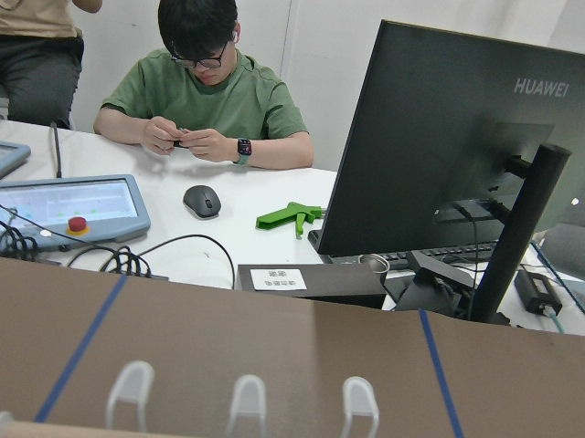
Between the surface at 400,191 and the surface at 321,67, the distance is 1847 mm.
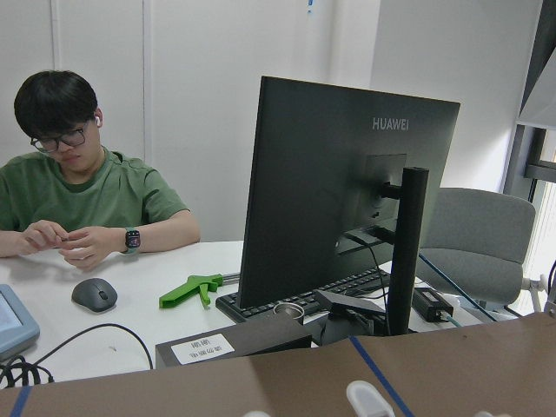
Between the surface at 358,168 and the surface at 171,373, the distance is 389 mm.
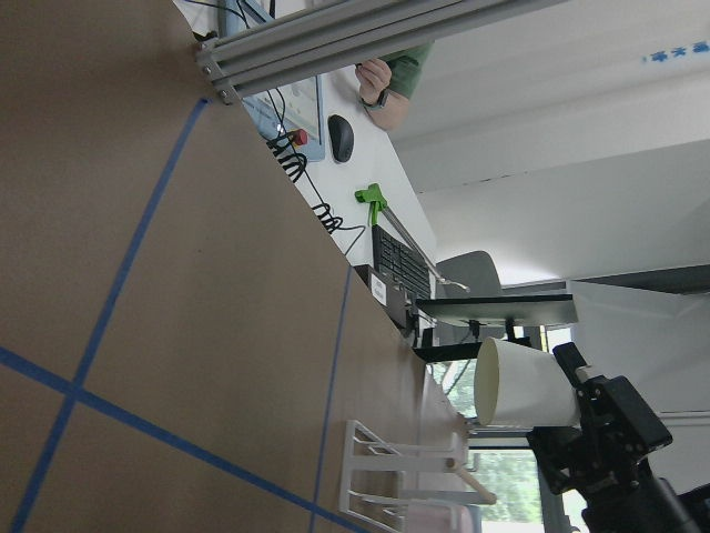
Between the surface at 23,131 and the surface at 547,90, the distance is 2375 mm.
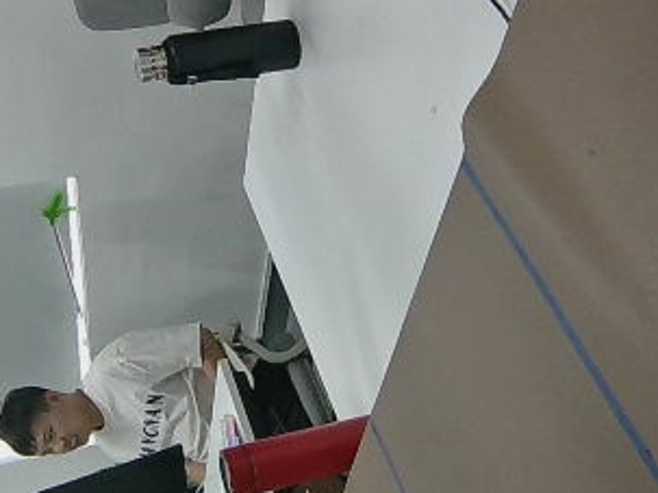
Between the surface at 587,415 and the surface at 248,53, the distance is 807 mm.
